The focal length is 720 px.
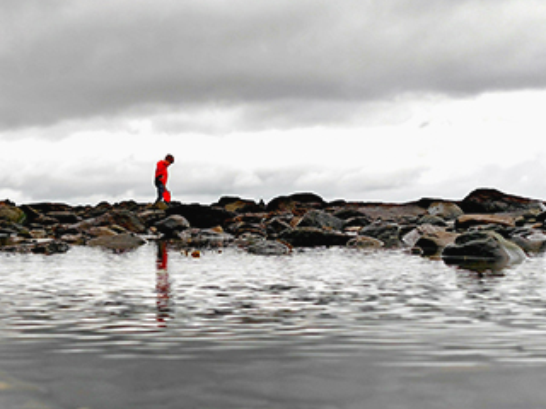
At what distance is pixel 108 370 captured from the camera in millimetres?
4107

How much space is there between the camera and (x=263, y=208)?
3732 cm

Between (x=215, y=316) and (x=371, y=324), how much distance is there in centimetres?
137

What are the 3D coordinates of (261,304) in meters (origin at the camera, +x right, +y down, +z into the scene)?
(-0.13, 1.01, 7.43)

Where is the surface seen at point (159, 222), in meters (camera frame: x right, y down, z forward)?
(-4.13, 0.65, 25.76)

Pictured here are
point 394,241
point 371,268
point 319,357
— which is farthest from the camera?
point 394,241

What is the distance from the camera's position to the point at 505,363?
4.52m

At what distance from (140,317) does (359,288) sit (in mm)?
3465

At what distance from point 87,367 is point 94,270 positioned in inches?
297

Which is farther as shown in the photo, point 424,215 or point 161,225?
point 424,215

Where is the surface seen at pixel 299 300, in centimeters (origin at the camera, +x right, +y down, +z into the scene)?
(26, 102, 778)

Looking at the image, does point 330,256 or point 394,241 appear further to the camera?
point 394,241

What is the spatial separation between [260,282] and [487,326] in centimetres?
424

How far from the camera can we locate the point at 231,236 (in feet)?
77.9

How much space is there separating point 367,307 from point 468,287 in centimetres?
242

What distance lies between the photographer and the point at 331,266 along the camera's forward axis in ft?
41.9

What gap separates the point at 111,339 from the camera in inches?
205

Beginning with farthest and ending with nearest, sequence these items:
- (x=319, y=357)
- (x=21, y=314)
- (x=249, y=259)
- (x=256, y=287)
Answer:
(x=249, y=259)
(x=256, y=287)
(x=21, y=314)
(x=319, y=357)

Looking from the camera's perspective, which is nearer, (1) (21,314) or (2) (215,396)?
(2) (215,396)

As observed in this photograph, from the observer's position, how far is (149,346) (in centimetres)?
494

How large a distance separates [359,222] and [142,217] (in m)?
8.73

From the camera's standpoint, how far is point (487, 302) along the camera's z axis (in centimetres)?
768

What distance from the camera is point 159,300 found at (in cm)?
764
